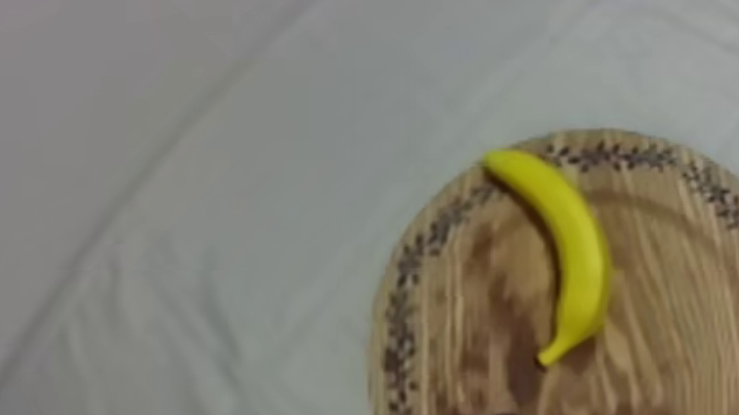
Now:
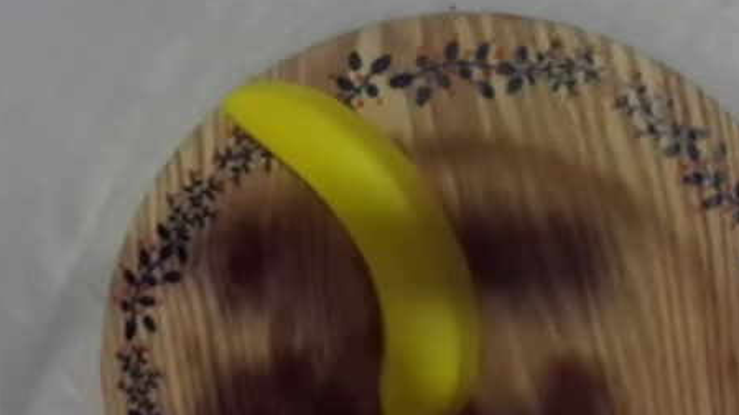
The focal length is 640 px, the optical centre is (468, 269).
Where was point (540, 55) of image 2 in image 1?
[644, 151]
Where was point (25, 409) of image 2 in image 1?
[294, 336]
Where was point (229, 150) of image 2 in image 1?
[481, 186]
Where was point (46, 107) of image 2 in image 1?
[351, 156]
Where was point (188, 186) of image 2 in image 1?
[453, 203]
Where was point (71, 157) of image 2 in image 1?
[367, 185]
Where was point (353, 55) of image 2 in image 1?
[549, 145]
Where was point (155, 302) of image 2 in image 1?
[421, 266]
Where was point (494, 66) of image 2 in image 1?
[621, 156]
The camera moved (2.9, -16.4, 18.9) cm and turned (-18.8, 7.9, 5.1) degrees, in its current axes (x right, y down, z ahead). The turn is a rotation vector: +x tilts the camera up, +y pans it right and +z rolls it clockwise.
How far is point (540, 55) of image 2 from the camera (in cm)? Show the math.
Match in image 1: (644, 151)
Lens distortion: too large to triangulate
Estimated depth: about 23.9 cm
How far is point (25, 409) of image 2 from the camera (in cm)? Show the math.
Match in image 1: (294, 336)
Lens distortion: too large to triangulate
Estimated depth: about 27.2 cm
